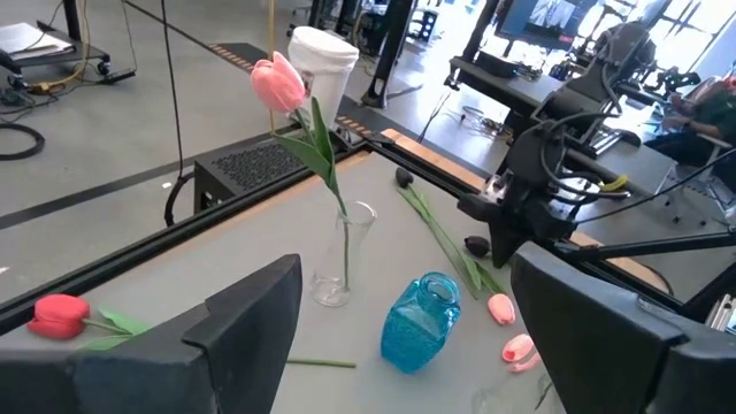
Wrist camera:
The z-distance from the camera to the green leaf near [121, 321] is fifteen inches.
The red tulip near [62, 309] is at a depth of fourteen inches.
